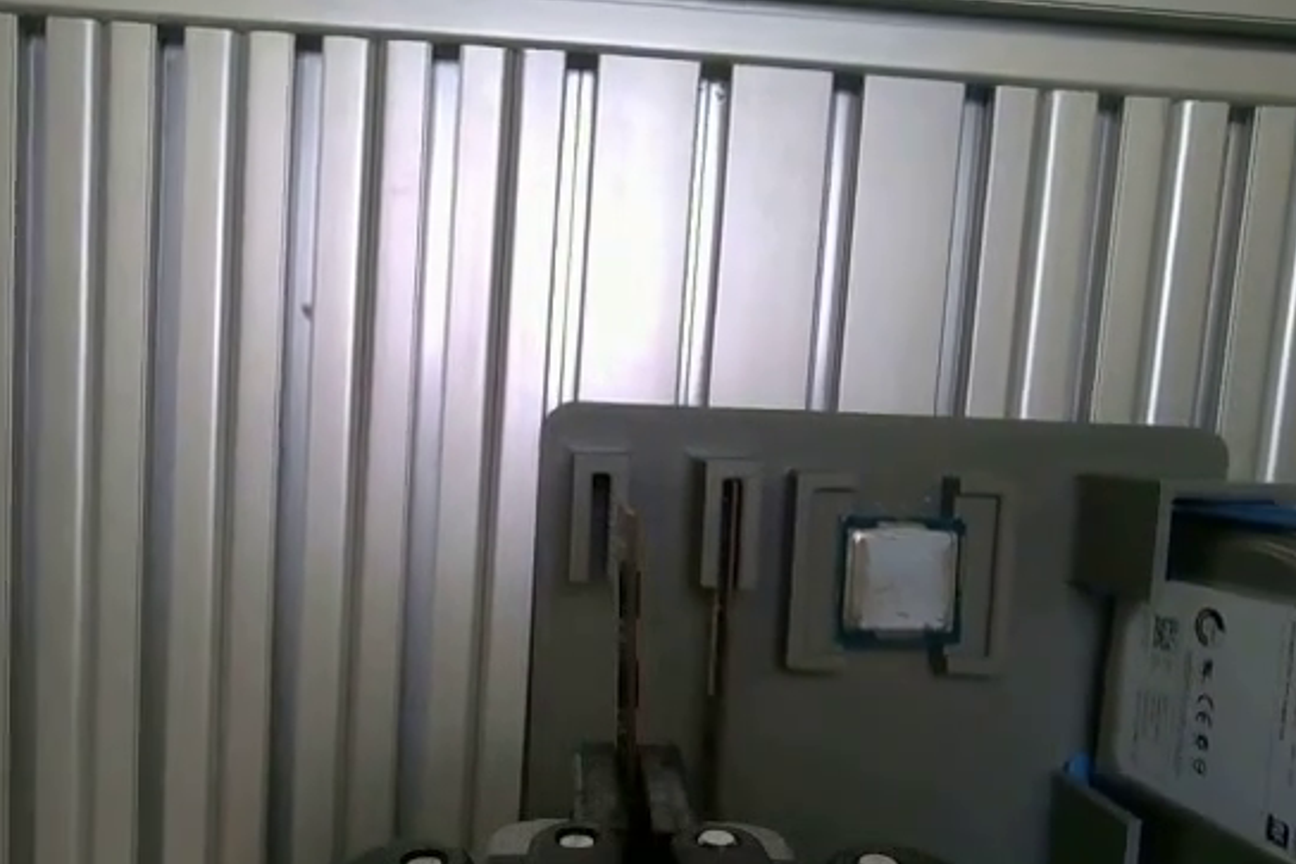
Width-wise, the square silver processor @ (901, 565) comes in at 0.032 meters.
Measured from the camera, the square silver processor @ (901, 565) is 0.266 meters away.
